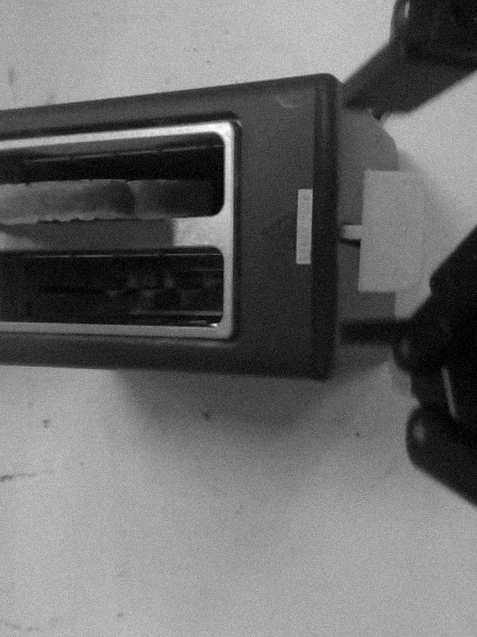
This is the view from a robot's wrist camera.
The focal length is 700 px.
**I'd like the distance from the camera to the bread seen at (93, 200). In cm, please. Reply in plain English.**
The bread seen at (93, 200) sits about 27.1 cm away.

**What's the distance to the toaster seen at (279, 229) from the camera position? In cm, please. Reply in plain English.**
29.3 cm or so.

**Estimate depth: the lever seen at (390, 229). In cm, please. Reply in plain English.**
30.7 cm or so.

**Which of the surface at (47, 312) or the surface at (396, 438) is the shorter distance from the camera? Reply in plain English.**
Looks like the surface at (47, 312).

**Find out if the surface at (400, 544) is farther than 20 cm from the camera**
yes

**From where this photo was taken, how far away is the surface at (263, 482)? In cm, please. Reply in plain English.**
Depth: 47.2 cm.

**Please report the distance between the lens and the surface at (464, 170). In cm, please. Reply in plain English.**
That's 42.0 cm.

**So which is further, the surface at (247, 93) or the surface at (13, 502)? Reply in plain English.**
Probably the surface at (13, 502).

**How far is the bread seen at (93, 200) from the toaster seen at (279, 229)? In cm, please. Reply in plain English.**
Around 7.6 cm, point to point.

